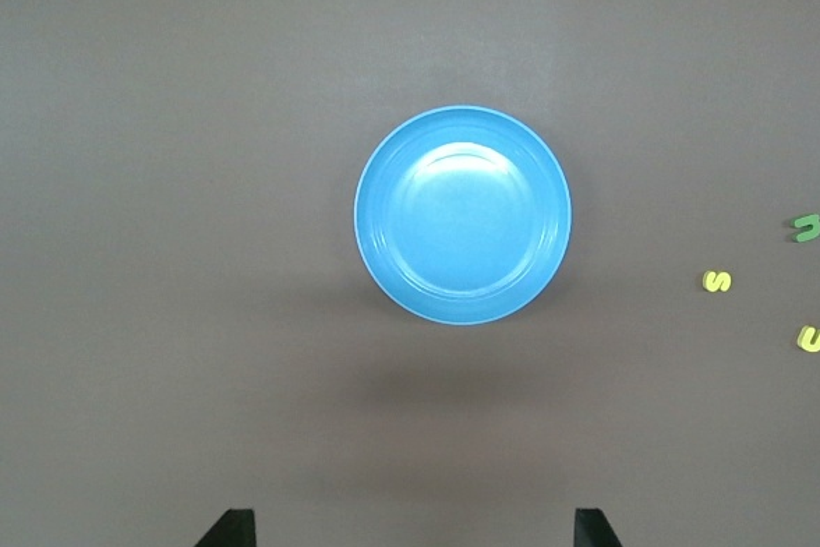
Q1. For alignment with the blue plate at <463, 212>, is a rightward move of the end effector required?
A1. yes

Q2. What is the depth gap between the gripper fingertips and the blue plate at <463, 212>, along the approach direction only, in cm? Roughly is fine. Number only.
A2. 36

